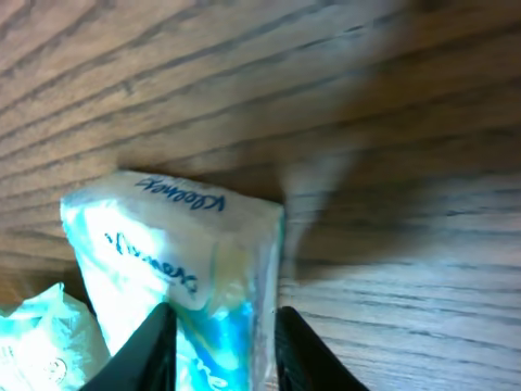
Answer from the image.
Side of the wipes packet at pixel (175, 239) with respect to the end effector: left or right?

left

right of the claw: the teal packet at pixel (35, 340)? Yes or no?

no

How much approach distance remains between the fingertips and the teal packet at pixel (35, 340)? Give it in cm. Roughly is fine. Number only.

2

